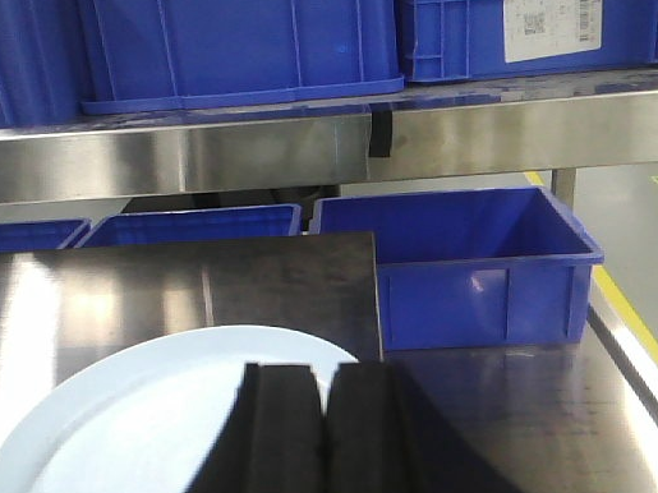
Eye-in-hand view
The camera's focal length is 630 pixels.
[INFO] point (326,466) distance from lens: 9.0 cm
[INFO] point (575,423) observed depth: 86.9 cm
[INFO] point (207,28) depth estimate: 65.8 cm
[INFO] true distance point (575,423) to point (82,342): 69.4 cm
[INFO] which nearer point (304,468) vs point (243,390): Point (304,468)
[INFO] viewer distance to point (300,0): 64.3 cm
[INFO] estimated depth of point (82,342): 41.5 cm
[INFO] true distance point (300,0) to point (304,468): 62.3 cm
